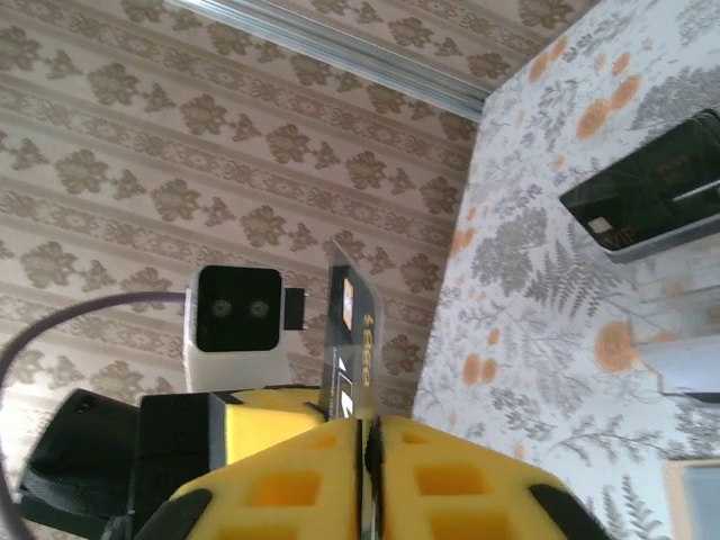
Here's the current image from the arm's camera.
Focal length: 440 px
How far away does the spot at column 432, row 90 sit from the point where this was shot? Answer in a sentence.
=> From where the picture was taken, the spot at column 432, row 90 is about 75.0 cm away.
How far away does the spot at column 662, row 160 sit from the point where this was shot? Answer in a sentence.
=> From where the picture was taken, the spot at column 662, row 160 is about 20.8 cm away.
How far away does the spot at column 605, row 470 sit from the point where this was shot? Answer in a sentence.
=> From where the picture was taken, the spot at column 605, row 470 is about 31.4 cm away.
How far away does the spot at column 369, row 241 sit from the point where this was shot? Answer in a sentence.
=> From where the picture was taken, the spot at column 369, row 241 is about 73.4 cm away.
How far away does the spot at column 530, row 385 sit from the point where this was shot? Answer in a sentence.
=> From where the picture was taken, the spot at column 530, row 385 is about 42.1 cm away.
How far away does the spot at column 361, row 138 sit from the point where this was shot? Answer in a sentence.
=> From where the picture was taken, the spot at column 361, row 138 is about 74.3 cm away.
